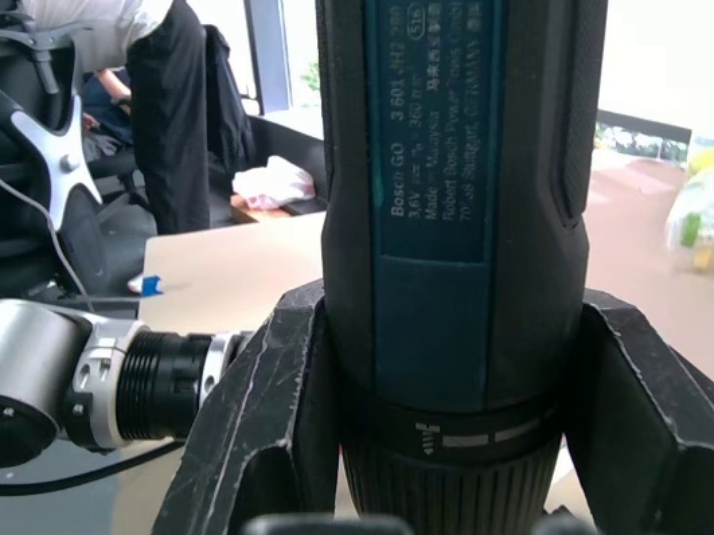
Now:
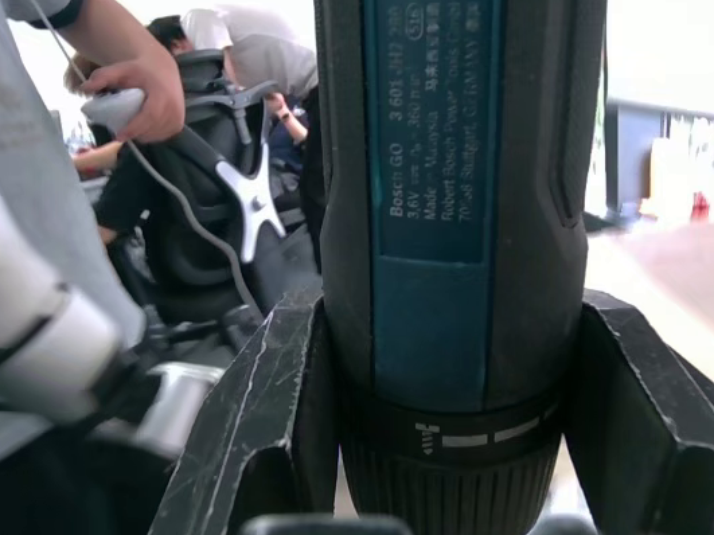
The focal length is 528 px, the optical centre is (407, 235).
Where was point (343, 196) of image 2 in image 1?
on the gripper
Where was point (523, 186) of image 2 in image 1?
on the gripper
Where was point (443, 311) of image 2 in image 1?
moved
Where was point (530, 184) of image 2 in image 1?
on the gripper
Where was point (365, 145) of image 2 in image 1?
on the gripper
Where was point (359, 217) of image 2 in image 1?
on the gripper
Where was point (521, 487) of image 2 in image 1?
on the gripper
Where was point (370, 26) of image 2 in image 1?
on the gripper
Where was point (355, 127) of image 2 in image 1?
on the gripper
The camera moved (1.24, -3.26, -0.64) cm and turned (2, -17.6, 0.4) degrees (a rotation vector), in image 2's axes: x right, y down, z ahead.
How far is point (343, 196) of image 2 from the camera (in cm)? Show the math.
Match in image 1: it moves with the camera, so can't triangulate
Estimated depth ≈ 6.5 cm
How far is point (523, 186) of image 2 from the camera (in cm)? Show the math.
Match in image 1: it moves with the camera, so can't triangulate
Estimated depth ≈ 6.0 cm
